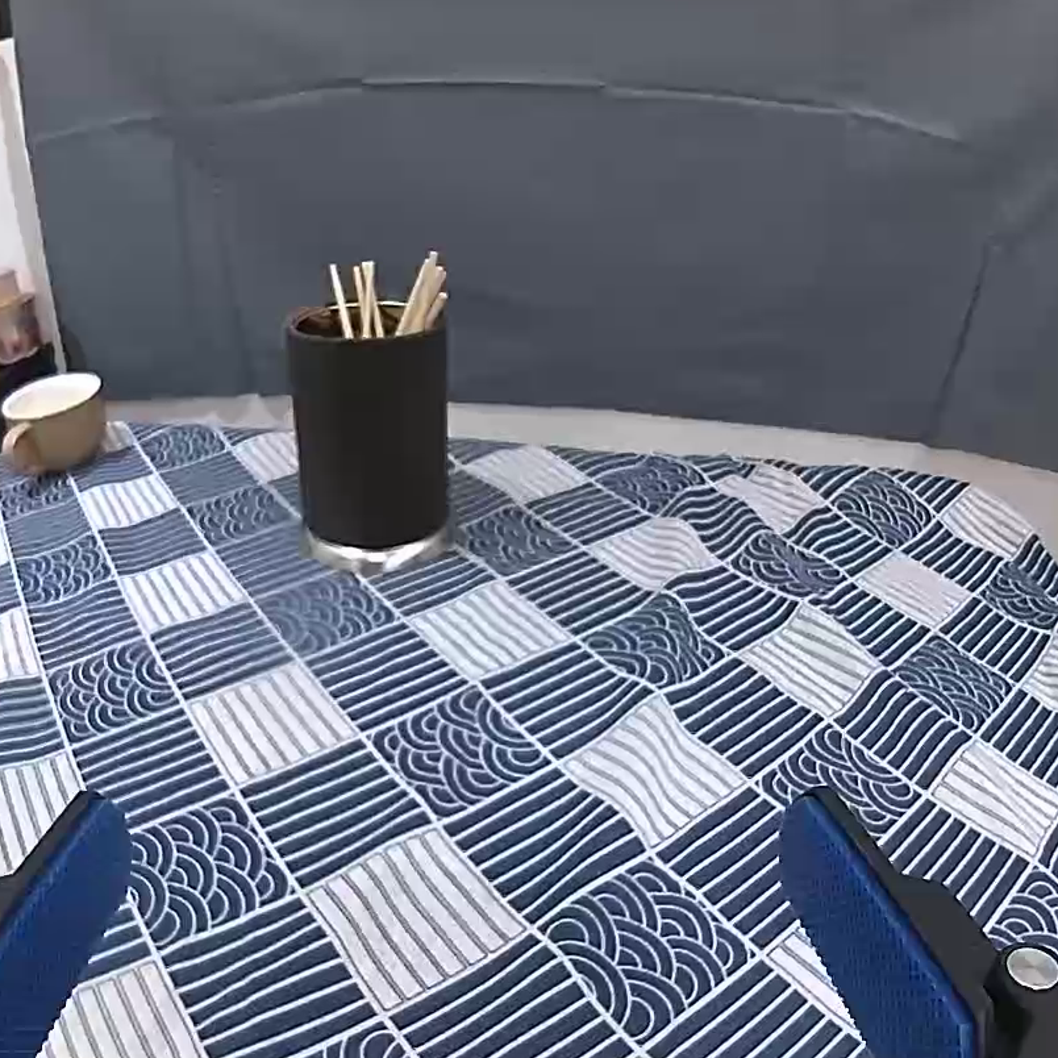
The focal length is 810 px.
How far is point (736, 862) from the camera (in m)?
0.353
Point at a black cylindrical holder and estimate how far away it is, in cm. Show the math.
Pixel: (369, 399)
Opposite edges: (298, 440), (445, 438)
Apparent size = sqrt((445 - 298)^2 + (440 - 438)^2) = 147 px
Physical size ≈ 9.8 cm
Depth = focal length * physical size / apparent size = 810 * 9.8 / 147 = 54.0 cm
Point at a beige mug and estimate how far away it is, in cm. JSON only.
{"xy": [54, 417], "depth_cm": 65.2}
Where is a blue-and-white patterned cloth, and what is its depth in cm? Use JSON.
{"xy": [457, 946], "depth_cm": 32.5}
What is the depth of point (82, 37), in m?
0.612
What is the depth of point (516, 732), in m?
0.432
